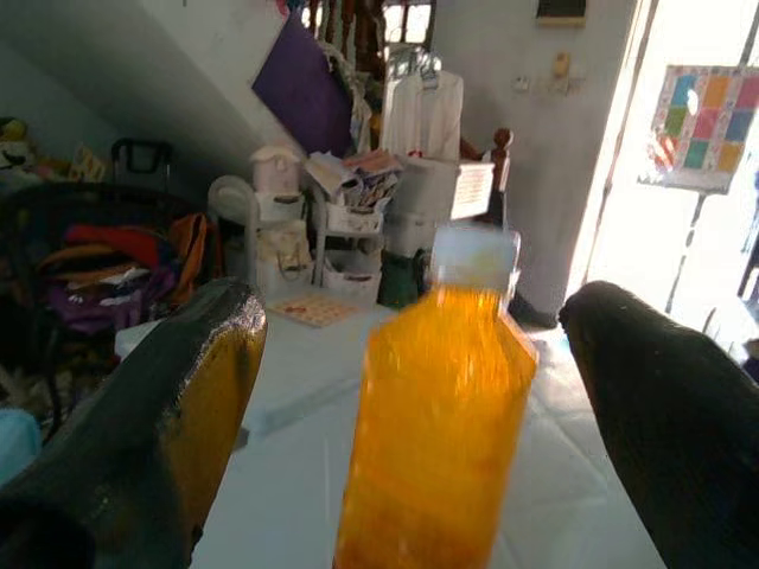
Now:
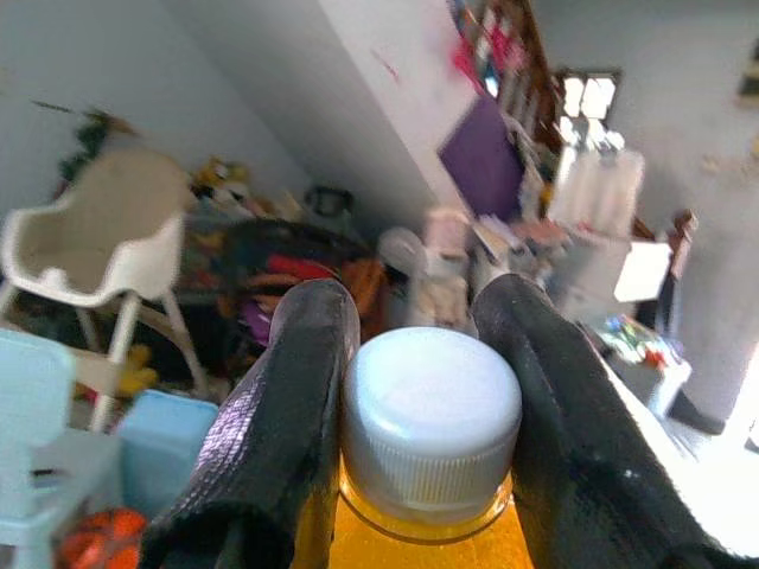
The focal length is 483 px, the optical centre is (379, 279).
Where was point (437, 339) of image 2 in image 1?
moved
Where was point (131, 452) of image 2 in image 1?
out of view
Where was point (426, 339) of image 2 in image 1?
moved
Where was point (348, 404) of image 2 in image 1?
moved
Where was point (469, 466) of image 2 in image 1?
moved
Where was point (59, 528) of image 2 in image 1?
out of view
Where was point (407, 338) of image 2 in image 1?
moved
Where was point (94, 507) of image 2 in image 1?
out of view
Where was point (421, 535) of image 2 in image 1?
moved
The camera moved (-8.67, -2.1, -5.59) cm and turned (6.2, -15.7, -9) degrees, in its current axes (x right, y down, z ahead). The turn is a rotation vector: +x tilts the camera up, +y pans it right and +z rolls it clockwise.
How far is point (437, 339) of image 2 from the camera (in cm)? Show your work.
Match in image 1: it moved, so can't triangulate
Depth ~ 8.0 cm
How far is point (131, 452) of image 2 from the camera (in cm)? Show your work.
Match in image 1: out of view, so can't triangulate
Depth ~ 106.2 cm
